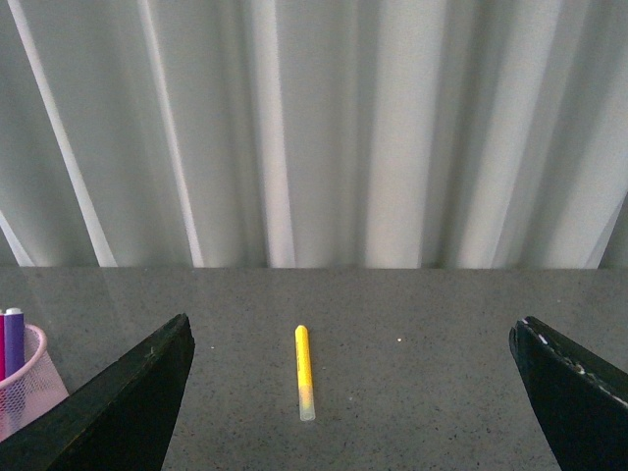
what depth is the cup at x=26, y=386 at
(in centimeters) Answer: It's 34.9 cm away.
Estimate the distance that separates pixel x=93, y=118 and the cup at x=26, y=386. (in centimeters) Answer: 35.8 cm
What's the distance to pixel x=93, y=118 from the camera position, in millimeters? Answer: 537 mm or so.
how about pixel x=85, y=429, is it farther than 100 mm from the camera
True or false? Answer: false
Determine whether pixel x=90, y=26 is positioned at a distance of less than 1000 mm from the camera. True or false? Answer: true
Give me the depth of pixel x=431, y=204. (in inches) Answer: Somewhere near 23.8 in.
